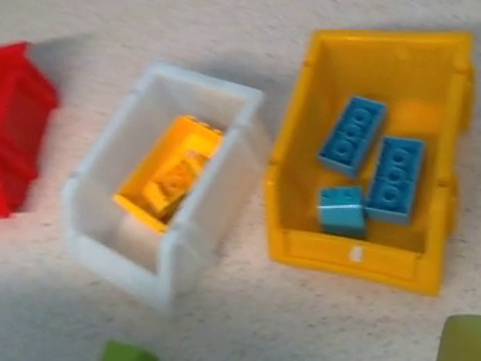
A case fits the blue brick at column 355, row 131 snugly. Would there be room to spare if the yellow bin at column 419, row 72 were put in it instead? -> no
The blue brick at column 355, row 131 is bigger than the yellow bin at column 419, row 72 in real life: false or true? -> false
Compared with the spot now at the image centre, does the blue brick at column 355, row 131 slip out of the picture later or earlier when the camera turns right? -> later
